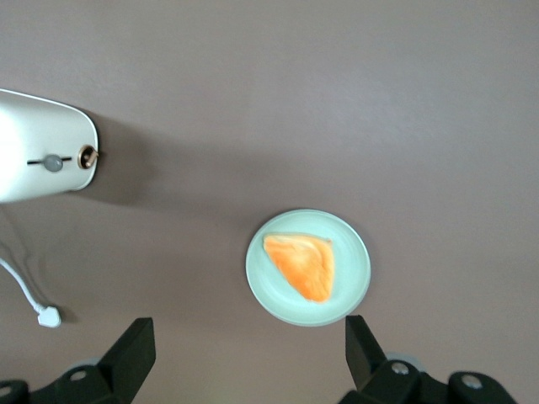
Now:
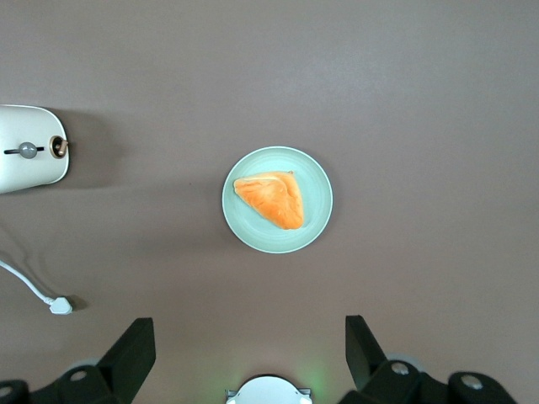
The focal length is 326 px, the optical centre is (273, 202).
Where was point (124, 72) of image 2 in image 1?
[175, 92]
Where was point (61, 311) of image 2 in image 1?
[49, 323]
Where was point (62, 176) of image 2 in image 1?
[84, 185]
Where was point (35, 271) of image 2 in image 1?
[33, 273]
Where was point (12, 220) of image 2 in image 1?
[21, 216]
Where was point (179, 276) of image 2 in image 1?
[181, 317]
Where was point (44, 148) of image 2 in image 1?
[71, 158]
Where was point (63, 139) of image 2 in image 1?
[94, 149]
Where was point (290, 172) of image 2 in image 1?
[328, 240]
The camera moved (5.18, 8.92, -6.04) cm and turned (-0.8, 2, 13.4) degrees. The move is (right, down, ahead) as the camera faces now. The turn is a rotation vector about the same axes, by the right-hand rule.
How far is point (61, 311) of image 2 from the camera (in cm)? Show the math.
Same point in image 1: (49, 323)
Lens distortion: small
With the camera's turn undone = (49, 323) rotated by (0.8, -2, -13.4) degrees = (68, 371)
Parallax in y = 371 − 311 = 60 px
Pixels from centre = 371 − 202 = 169 px
Depth = (focal length × move down − pixels from centre × move ahead) ÷ parallax = (326 × 8.92 − 169 × (-6.04)) ÷ 60 = (2907.92 − (-1020.76)) ÷ 60 = 3928.68 ÷ 60 = 65.5 cm
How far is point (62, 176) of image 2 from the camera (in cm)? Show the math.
Same point in image 1: (84, 185)
Lens distortion: small
With the camera's turn undone = (84, 185) rotated by (0.8, -2, -13.4) degrees = (69, 227)
Parallax in y = 227 − 176 = 51 px
Pixels from centre = 227 − 202 = 25 px
Depth = (focal length × move down − pixels from centre × move ahead) ÷ parallax = (326 × 8.92 − 25 × (-6.04)) ÷ 51 = (2907.92 − (-151)) ÷ 51 = 3058.92 ÷ 51 = 60.0 cm
